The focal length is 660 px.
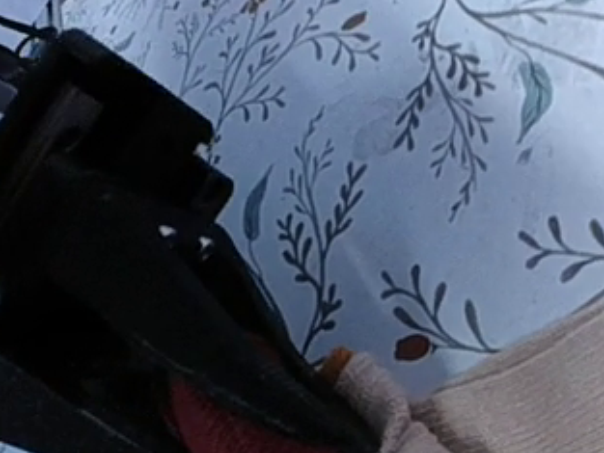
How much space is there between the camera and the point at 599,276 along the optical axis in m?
0.135

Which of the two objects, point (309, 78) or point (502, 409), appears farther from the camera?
point (309, 78)

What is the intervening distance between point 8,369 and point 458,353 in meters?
0.101

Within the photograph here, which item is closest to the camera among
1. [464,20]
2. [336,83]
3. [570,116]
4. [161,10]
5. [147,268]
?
[147,268]

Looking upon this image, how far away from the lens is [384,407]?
0.435ft

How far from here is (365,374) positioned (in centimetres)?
14.2

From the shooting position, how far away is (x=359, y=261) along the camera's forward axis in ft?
0.613

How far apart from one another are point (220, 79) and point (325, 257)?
12.7 centimetres

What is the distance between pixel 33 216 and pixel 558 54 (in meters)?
0.138

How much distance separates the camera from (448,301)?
0.160 m

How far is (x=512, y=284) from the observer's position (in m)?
0.150

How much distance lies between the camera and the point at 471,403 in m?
0.131

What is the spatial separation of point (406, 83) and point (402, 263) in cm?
6.3

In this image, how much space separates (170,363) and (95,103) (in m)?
0.057

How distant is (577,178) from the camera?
14.9 centimetres

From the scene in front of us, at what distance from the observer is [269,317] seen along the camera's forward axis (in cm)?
15.8

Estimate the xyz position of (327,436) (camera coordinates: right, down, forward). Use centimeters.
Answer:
(0.4, 3.9, 12.0)

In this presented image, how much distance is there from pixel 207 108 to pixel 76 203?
0.568 ft

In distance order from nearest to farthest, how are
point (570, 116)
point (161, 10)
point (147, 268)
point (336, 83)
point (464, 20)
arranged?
point (147, 268) → point (570, 116) → point (464, 20) → point (336, 83) → point (161, 10)

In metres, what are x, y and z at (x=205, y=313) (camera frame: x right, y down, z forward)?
(-0.018, 0.016, 0.121)

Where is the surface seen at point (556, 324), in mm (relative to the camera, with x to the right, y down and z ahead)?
(56, 21, 135)

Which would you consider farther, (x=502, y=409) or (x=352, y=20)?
(x=352, y=20)

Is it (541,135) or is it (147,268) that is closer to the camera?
(147,268)
